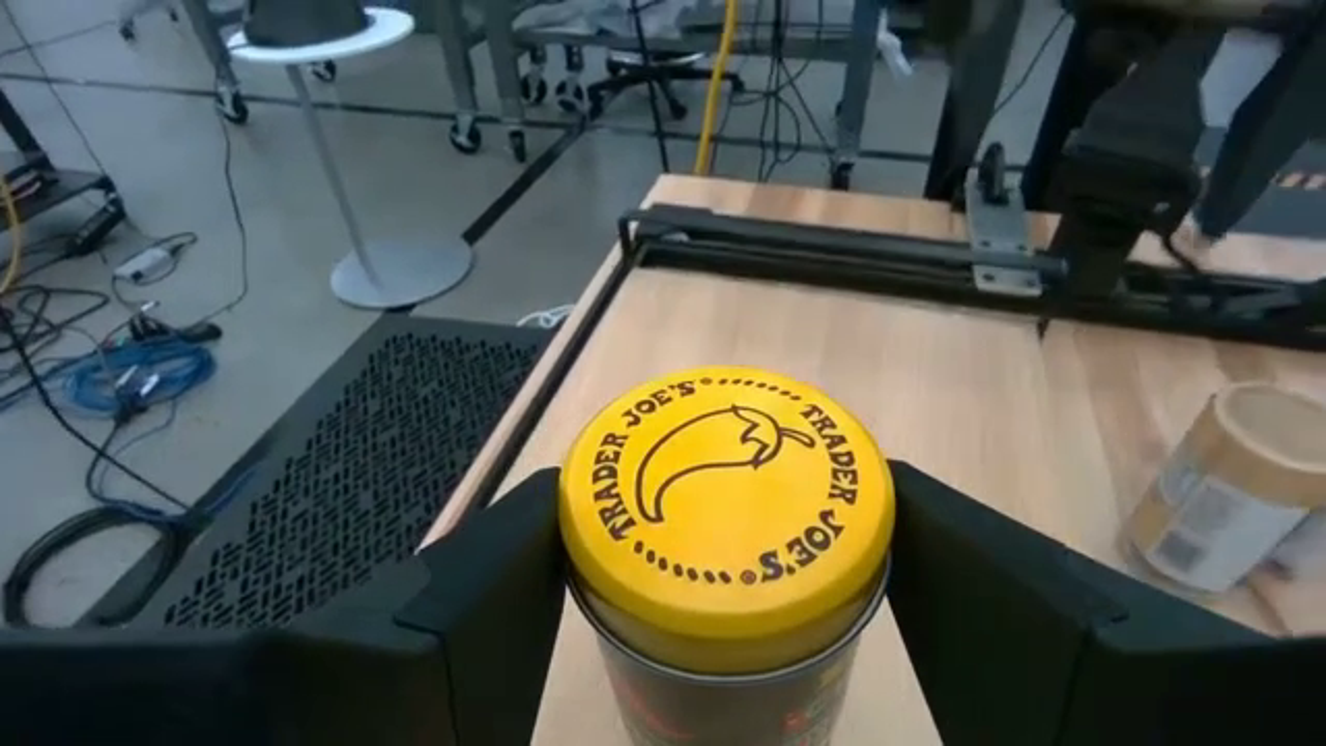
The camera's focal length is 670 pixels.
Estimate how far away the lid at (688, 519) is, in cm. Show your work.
True span ~ 4.4 cm
Edges: (560, 519), (894, 519)
Apparent span = 894 - 560 = 334 px
Depth = focal length * true span / apparent span = 670 * 4.4 / 334 = 8.8 cm
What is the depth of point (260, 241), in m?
2.073
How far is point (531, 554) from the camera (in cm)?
8.0
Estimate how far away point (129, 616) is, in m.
1.141
